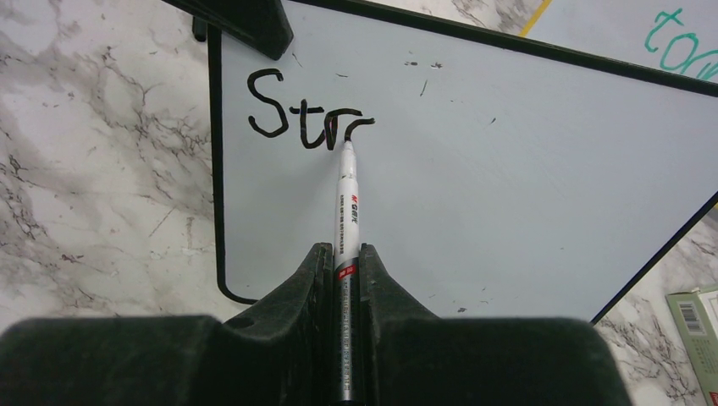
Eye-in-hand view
What is the depth value of the white marker at (x=347, y=199)?
[A] 7.9 centimeters
[B] 15.4 centimeters
B
Distance of the spot at (x=394, y=261) from the lens?
[A] 184.7 centimeters
[B] 25.2 centimeters
[C] 49.0 centimeters
[D] 95.1 centimeters
B
How much further away from here is the spot at (x=574, y=30) than the spot at (x=336, y=172)?
[A] 10.0 centimeters
[B] 14.2 centimeters
B
How far from the spot at (x=459, y=133) is the white marker at (x=347, y=199)?
[A] 8.1 centimeters
[B] 12.3 centimeters
A
Need the closer of the spot at (x=459, y=133) and the spot at (x=696, y=354) to the camera.
[A] the spot at (x=696, y=354)
[B] the spot at (x=459, y=133)
B
In three-dimensional space, how far apart are the spot at (x=696, y=354) and the spot at (x=336, y=172)?
[A] 40.3 centimeters
[B] 18.3 centimeters
A
Relative to the camera, is the spot at (x=91, y=214) nearer than the spot at (x=325, y=145)?
[A] Yes
[B] No
B
How much distance lies between the spot at (x=325, y=145) and the spot at (x=394, y=261), point to point?
[A] 9.8 centimeters
[B] 5.7 centimeters
[C] 16.9 centimeters
A
